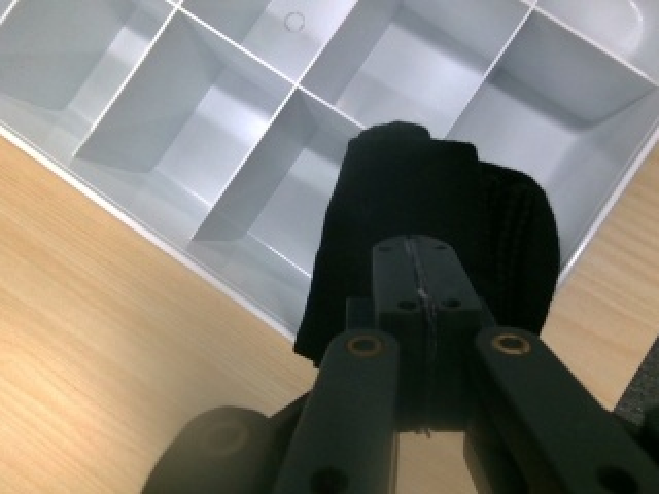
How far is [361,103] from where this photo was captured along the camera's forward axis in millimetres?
232

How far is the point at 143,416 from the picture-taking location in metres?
0.24

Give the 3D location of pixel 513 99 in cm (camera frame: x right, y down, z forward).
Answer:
(9.5, -7.6, 22.1)

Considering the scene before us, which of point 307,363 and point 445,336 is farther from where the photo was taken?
point 307,363

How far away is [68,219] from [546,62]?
0.26m

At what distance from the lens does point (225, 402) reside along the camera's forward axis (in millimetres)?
238

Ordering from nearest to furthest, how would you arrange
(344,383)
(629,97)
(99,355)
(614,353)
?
1. (344,383)
2. (629,97)
3. (614,353)
4. (99,355)

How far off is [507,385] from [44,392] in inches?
10.49

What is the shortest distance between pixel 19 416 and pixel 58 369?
0.03m

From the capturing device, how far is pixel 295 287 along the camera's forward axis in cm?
21.5

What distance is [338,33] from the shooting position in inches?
7.38

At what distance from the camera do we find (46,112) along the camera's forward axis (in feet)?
0.79

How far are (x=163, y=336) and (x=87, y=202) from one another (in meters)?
0.08

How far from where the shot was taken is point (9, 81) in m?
0.22

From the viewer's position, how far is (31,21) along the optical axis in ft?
0.70

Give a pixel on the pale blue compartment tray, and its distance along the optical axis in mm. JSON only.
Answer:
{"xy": [89, 85], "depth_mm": 255}

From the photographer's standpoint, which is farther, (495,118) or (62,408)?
(62,408)

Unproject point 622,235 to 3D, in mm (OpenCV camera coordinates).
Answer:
(151, -6, 217)
